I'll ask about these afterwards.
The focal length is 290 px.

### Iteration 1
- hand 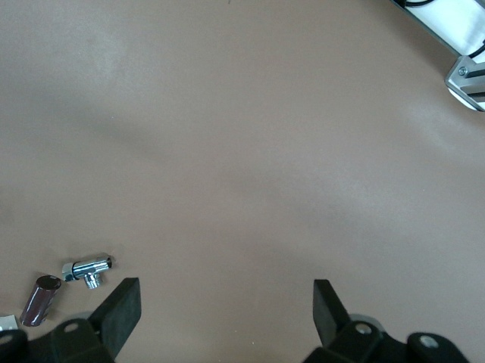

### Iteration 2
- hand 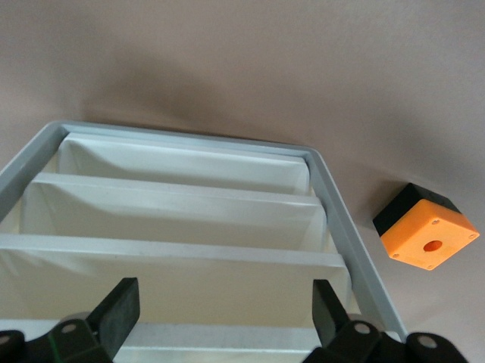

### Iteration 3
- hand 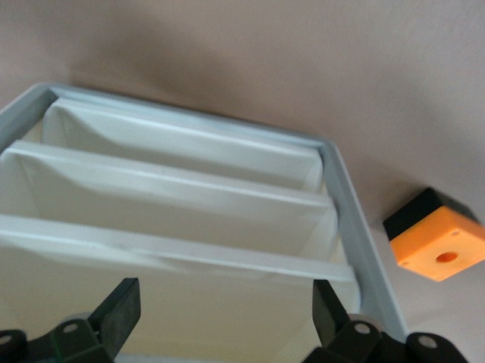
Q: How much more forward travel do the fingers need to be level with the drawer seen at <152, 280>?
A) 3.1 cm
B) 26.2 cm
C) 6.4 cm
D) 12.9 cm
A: A
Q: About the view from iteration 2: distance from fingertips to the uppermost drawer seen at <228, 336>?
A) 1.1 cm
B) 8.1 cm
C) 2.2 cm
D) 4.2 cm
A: C
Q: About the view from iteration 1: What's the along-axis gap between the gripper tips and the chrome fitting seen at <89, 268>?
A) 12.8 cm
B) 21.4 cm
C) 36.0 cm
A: B
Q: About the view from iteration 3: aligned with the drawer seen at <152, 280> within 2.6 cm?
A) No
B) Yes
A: A
